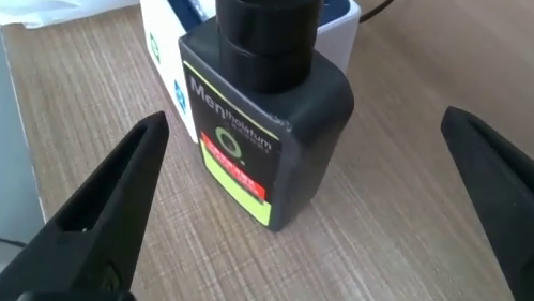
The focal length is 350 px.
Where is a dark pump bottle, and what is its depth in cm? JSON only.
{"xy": [271, 95], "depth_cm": 12.2}
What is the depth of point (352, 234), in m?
0.195
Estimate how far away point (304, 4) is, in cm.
9.9
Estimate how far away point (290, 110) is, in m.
0.119
